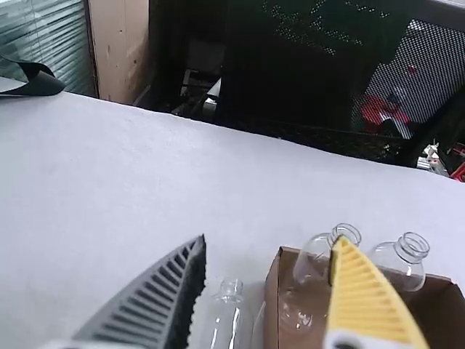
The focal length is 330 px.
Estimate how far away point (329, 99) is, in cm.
63.3
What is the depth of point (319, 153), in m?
0.458
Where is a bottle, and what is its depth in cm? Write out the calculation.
Location: (228, 326)
Endpoints: (207, 311), (252, 320)
Span in pixels = √((252 − 207)² + (320 − 311)²) = 46 px
True span ≈ 3.6 cm
Depth = focal length × true span ÷ span in pixels = 330 × 3.6 ÷ 46 = 25.8 cm
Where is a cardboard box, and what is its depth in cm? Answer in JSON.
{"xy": [437, 307], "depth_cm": 28.2}
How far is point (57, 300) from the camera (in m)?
0.247
